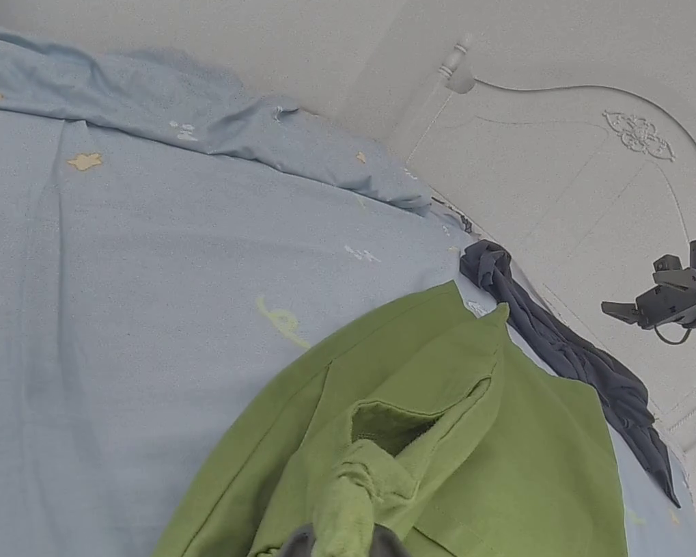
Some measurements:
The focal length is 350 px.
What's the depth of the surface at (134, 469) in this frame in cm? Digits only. 11.0
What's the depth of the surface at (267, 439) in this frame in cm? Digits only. 13.4
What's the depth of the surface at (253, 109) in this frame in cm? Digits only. 55.9
